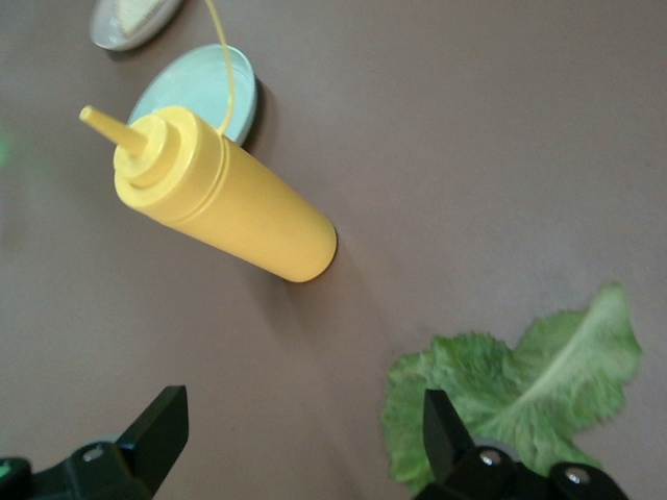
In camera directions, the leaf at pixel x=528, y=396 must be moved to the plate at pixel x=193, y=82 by 28 cm to the left, 29 cm up and 26 cm forward.
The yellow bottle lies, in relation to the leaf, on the left side of it in the image.
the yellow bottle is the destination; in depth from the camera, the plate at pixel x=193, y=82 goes closer
